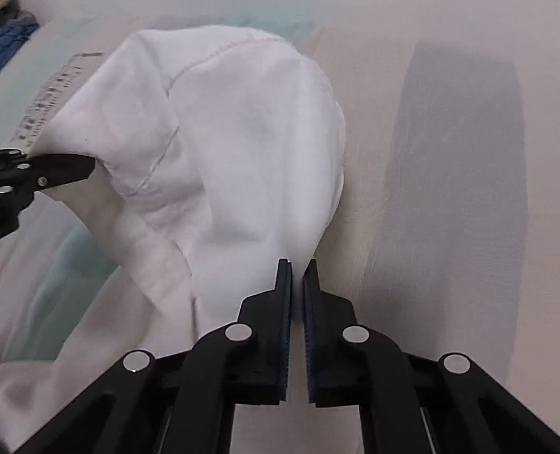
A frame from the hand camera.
> I need to know which is nearer the camera, pixel (542,98) or pixel (428,240).
1: pixel (428,240)
2: pixel (542,98)
1
> How far does the camera sit from pixel (78,244)?
1: 48 cm
2: 29 cm
2
> Depth ordering question: pixel (549,360) in front of pixel (275,374) relative to the camera?
1: Yes
2: No
2
